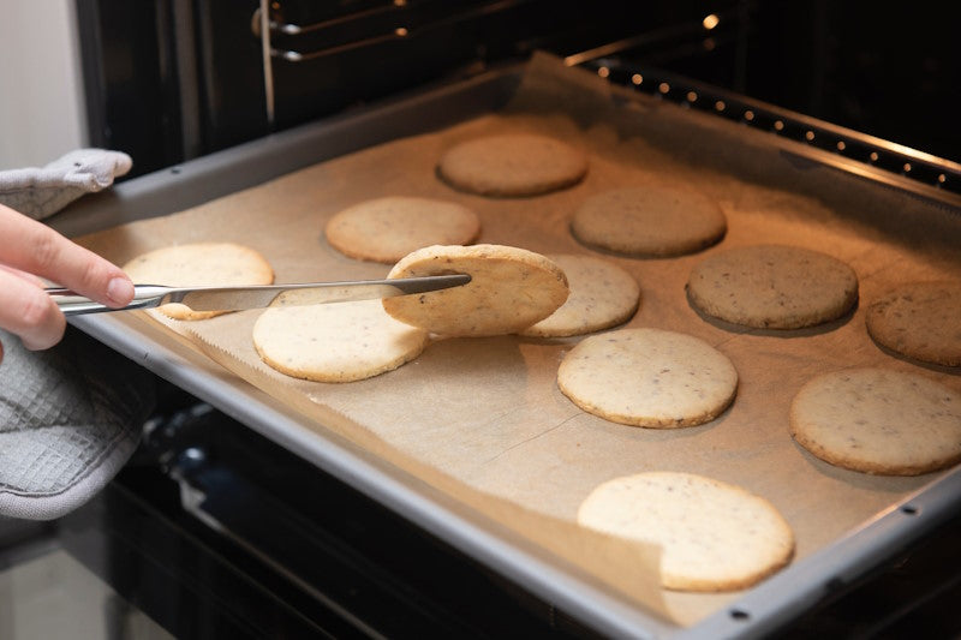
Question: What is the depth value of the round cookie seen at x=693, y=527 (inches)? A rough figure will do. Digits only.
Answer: 27

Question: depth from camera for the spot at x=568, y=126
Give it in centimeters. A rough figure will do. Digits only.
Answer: 100

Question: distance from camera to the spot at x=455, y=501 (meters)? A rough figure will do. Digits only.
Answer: 0.68

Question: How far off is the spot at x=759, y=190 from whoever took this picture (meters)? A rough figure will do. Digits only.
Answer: 0.93

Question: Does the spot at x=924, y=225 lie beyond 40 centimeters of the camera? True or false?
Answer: true

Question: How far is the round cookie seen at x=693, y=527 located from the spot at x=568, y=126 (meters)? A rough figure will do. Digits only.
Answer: 0.35

